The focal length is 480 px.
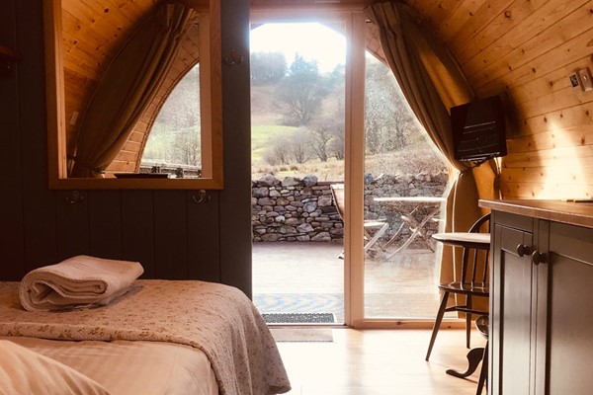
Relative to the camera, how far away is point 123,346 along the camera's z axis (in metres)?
1.10

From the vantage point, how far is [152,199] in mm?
2135

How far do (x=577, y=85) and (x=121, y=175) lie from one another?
215cm

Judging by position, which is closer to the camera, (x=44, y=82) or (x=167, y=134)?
(x=44, y=82)

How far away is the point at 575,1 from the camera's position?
2004 millimetres

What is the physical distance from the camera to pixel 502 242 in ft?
5.75

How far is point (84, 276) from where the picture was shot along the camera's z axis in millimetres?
1474

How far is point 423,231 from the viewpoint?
361 cm

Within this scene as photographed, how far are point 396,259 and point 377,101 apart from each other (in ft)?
3.93

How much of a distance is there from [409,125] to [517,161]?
0.81 meters

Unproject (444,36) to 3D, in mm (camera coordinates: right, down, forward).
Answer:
(1049, -1147, 3393)

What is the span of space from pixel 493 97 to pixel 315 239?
5214 millimetres

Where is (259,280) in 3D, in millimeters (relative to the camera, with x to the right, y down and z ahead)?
(-406, 915, 5234)

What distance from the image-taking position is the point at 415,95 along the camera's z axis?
3408mm

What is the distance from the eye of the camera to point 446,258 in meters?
3.46

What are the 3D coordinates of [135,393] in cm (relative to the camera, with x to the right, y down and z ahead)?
(-30, 37, 90)

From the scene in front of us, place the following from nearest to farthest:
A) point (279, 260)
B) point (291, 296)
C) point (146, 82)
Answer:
point (146, 82) < point (291, 296) < point (279, 260)

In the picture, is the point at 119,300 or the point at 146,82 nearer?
the point at 119,300

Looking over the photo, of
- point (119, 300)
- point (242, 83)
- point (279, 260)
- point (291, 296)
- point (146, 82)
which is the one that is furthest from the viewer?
point (279, 260)

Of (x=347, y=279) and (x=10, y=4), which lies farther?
(x=347, y=279)

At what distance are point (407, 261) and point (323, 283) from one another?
1.66 meters

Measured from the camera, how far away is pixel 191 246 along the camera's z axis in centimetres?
215

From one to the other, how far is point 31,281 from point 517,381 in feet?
5.28
